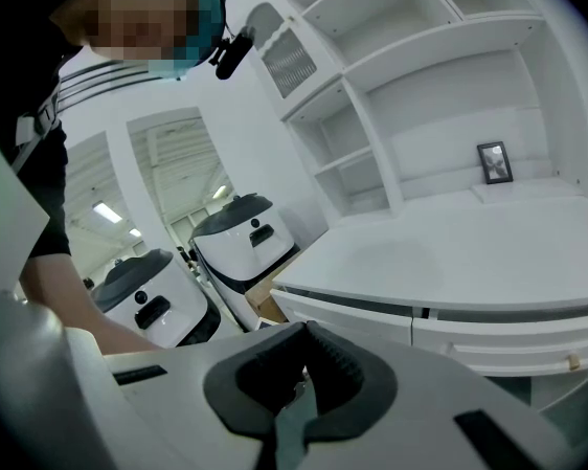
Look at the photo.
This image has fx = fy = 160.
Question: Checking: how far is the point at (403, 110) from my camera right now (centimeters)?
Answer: 48.4 cm

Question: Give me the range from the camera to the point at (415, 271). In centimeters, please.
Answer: 25.0 cm

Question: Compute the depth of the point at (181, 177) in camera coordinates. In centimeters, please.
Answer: 312.9 cm

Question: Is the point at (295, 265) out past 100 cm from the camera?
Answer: no

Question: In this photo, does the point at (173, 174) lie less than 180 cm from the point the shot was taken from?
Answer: no

